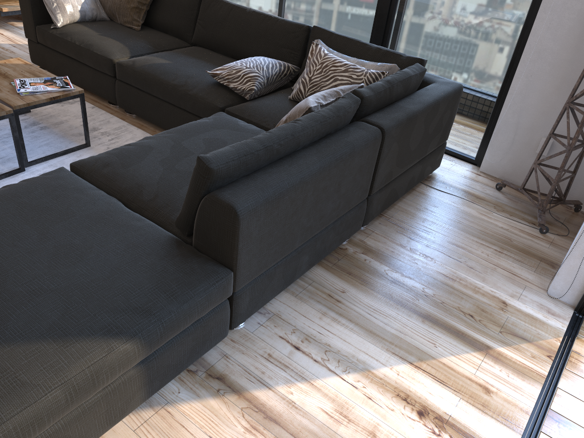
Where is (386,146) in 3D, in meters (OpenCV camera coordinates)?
(0.44, -0.37, 2.35)

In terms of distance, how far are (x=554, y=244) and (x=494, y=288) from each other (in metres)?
0.62

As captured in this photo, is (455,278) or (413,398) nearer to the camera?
(413,398)

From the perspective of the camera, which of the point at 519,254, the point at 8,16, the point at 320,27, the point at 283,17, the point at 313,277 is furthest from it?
the point at 8,16

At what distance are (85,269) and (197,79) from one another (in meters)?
1.80

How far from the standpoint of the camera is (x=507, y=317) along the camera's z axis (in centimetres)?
220

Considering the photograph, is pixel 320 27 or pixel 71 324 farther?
pixel 320 27

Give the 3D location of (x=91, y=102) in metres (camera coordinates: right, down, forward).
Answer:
(-1.40, -0.86, 3.52)

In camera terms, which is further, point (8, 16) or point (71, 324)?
point (8, 16)

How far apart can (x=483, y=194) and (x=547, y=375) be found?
1387 mm

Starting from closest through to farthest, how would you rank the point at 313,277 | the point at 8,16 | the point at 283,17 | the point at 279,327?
the point at 279,327
the point at 313,277
the point at 283,17
the point at 8,16

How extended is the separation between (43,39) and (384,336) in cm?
324

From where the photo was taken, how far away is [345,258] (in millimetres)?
2412

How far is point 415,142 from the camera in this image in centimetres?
265

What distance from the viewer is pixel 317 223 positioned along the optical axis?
82.9 inches

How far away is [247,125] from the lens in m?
2.65

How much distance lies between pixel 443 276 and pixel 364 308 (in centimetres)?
49

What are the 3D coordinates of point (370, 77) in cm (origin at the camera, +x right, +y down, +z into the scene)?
(42, -80, 271)

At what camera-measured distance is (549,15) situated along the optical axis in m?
2.76

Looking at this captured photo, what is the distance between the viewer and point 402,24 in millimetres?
3360

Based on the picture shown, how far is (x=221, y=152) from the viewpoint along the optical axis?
167 cm

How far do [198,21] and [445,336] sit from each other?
2.80 metres

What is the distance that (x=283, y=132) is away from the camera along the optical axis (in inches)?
74.0
